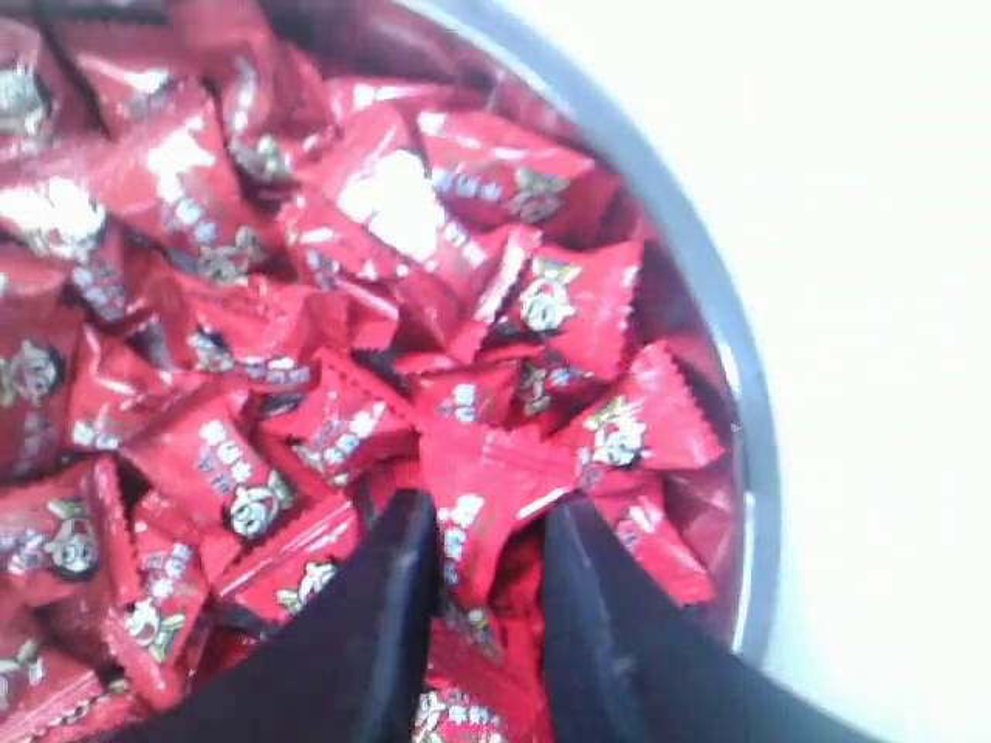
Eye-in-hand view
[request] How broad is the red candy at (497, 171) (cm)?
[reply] 2.1 cm.
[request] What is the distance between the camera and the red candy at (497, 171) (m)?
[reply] 0.145 m.
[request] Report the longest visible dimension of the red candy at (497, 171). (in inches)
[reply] 1.5 in.
